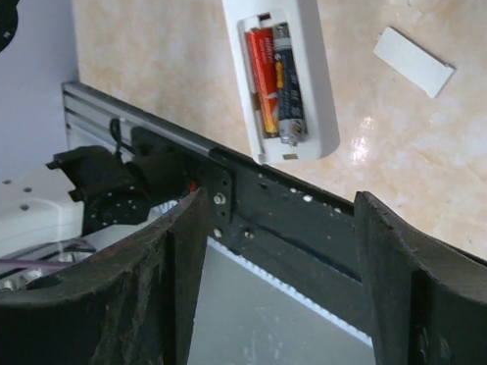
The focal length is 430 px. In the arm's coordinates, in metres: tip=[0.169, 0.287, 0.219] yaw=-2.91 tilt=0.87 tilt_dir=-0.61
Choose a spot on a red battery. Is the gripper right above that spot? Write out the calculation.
Red battery: at (259, 36)
Going straight down, the gripper lands at: (463, 111)
Offset right in the picture ≈ -0.031 m
Offset up in the picture ≈ 0.055 m
Picture right, in the arm's axes = (cos(yaw), sin(yaw)) = (cos(-2.91), sin(-2.91)) = (-0.973, -0.230)
Picture up, in the arm's axes = (-sin(yaw), cos(yaw)) = (0.230, -0.973)
Move = offset right * picture right + offset up * picture up = -0.031 * (-0.973, -0.230) + 0.055 * (0.230, -0.973) = (0.043, -0.046) m
New position = tip + move = (0.169, 0.287) + (0.043, -0.046) = (0.212, 0.241) m
Distance to move = sqrt(0.043^2 + (-0.046)^2) = 0.063 m
Lined up (within 0.02 m)? 0.063 >= 0.02, so no
